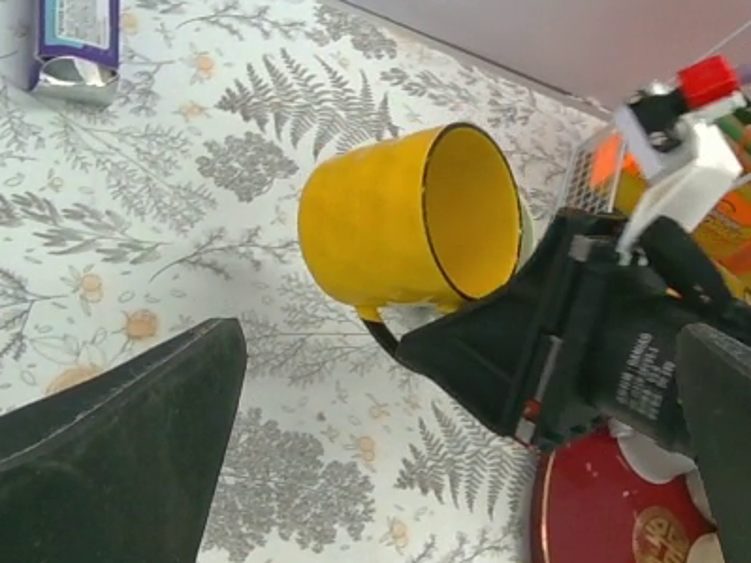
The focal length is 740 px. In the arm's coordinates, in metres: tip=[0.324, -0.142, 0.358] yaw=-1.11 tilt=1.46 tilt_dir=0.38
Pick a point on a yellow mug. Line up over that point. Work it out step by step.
Yellow mug: at (411, 221)
Going straight down, the gripper lands at: (76, 556)
Gap right in the image ≈ 0.060 m
Gap up in the image ≈ 0.119 m
Image right, in the arm's axes = (cos(yaw), sin(yaw)) = (cos(-1.11), sin(-1.11)) = (0.445, -0.896)
Image up, in the arm's axes = (-sin(yaw), cos(yaw)) = (0.896, 0.445)
Move = gap right · image right + gap up · image up = 0.060 · (0.445, -0.896) + 0.119 · (0.896, 0.445) = (0.133, -0.001) m
New position = tip + move = (0.324, -0.142) + (0.133, -0.001) = (0.457, -0.143) m
Length of the move = √(0.133² + (-0.001)²) = 0.133 m
Lined up before moving (within 0.02 m)? 0.133 ≥ 0.02, so no
